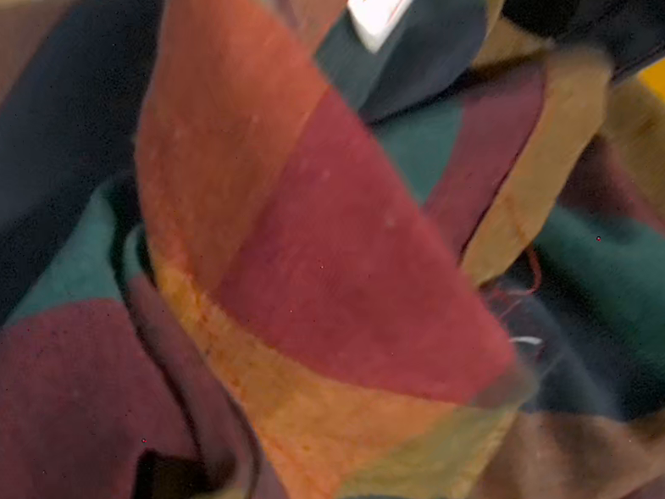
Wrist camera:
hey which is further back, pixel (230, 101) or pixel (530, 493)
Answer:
pixel (530, 493)
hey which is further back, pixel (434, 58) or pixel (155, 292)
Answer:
pixel (434, 58)
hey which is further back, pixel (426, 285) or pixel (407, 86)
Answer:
pixel (407, 86)
